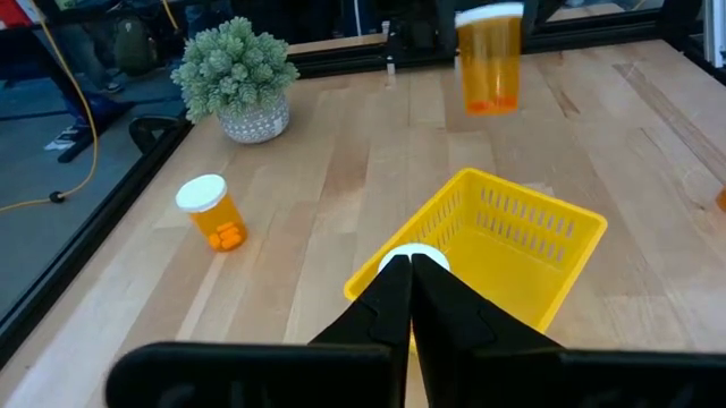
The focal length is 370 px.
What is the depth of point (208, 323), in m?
0.297
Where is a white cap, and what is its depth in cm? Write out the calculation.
Location: (200, 194)
Endpoints: (177, 205), (225, 182)
Size in pixels = √((225 − 177)² + (205 − 182)²) = 53 px
Physical size ≈ 4.4 cm
Depth = focal length × physical size ÷ size in pixels = 370 × 4.4 ÷ 53 = 30.7 cm
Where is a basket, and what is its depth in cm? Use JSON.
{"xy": [515, 237], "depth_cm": 29.7}
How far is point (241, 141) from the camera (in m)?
0.475
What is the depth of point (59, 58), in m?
2.070
